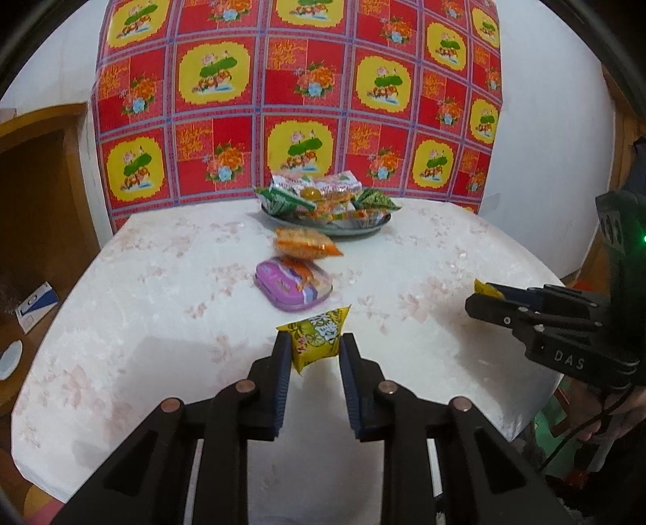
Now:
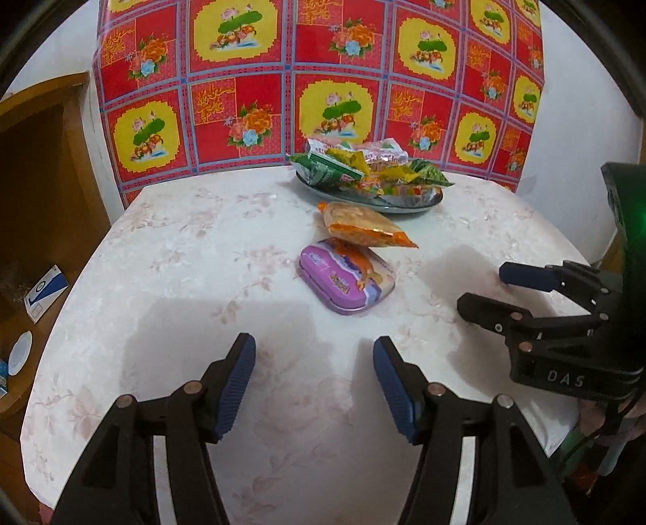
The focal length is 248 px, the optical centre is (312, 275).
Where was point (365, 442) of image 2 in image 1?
[299, 405]
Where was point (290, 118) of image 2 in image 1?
[259, 156]
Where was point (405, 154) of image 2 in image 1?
[359, 184]
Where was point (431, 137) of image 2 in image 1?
[388, 167]
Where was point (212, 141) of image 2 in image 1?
[192, 176]
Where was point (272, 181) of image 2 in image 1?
[242, 212]
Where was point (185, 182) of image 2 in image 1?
[168, 212]
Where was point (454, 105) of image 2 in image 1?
[409, 134]
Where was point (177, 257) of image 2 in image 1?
[160, 272]
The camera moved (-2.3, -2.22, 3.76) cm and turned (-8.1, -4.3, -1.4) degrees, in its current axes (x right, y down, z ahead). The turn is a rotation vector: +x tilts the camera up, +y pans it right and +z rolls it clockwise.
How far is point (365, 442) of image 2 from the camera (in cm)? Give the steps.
In image 1: (299, 405)
Lens distortion: too large to triangulate
Depth: about 9.1 cm
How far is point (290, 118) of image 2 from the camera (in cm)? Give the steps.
In image 1: (259, 156)
Lens distortion: too large to triangulate
Depth: about 30.6 cm
